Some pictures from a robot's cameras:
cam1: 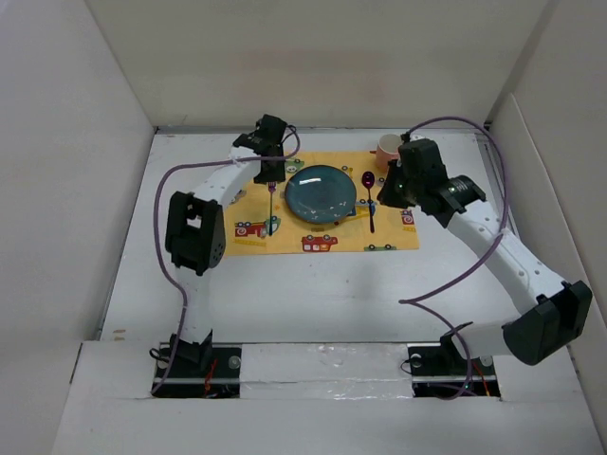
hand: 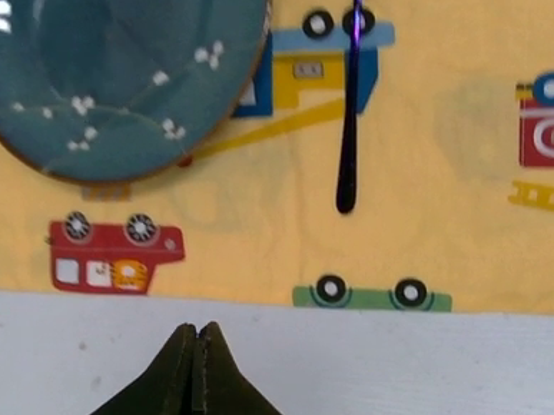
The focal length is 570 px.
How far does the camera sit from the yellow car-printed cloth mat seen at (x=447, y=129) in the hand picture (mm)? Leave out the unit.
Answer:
329
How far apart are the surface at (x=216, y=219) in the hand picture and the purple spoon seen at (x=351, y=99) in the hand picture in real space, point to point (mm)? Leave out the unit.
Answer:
108
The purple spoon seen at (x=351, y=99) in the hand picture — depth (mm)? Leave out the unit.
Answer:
339
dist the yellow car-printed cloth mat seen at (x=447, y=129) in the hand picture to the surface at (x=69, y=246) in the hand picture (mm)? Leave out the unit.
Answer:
252
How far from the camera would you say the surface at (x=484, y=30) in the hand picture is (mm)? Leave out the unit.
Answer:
324
